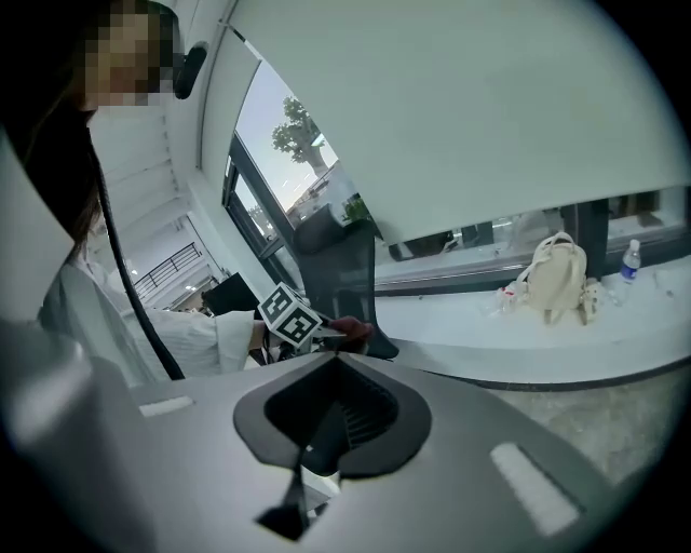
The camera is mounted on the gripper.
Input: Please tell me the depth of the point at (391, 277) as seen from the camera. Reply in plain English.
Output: Roughly 43.3 inches.
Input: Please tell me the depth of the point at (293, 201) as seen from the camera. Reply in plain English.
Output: Roughly 43.2 inches.
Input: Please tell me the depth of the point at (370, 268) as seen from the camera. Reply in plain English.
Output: Roughly 24.5 inches.
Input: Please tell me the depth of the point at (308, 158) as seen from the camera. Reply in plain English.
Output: Roughly 30.8 inches.
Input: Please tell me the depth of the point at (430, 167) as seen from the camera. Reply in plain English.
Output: Roughly 16.5 inches.
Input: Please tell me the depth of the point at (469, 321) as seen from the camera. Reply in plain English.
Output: Roughly 21.4 inches.
